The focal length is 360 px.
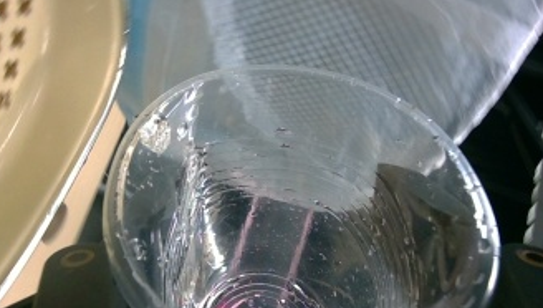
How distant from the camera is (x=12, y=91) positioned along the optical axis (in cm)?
12.6

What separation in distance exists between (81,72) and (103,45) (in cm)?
1.4

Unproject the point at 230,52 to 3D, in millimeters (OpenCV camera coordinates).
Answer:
(-17, -41, 147)

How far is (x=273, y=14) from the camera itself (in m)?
0.141

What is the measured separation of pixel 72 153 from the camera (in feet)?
0.448

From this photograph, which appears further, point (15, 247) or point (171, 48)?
point (171, 48)

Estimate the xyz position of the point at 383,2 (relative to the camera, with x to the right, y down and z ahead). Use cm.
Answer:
(4.1, -5.7, 13.9)

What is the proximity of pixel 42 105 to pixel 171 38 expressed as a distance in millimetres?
57

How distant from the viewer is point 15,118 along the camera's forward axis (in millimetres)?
129

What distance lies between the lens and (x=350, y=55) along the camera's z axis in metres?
0.147

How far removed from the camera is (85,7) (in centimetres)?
13.0

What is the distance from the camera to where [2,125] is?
0.409 feet

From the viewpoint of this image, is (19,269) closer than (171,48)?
Yes

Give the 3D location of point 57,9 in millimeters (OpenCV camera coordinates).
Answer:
(-79, -53, 128)

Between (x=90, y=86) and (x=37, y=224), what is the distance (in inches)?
2.23

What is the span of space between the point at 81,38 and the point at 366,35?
11.1cm

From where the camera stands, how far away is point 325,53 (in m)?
0.147

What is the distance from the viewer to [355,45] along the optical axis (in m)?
0.145

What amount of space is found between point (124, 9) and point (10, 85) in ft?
0.164

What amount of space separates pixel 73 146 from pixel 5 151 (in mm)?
23
